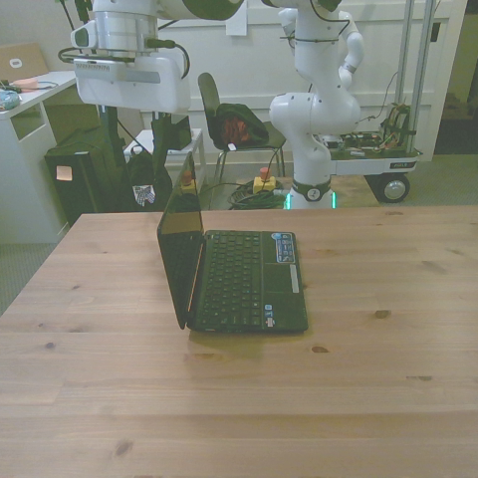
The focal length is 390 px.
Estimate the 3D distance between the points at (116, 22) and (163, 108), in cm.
12.1
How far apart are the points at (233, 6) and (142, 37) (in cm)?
13.5
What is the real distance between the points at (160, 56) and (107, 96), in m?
0.12
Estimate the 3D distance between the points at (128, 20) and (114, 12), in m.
0.02
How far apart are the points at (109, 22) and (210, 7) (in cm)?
13.8
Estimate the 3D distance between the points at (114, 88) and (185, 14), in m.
0.15
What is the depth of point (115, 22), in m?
0.52
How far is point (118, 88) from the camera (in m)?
0.58
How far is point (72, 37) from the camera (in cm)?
56.8
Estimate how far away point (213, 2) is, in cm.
52.9
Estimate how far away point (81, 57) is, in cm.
58.3
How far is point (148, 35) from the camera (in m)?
0.54
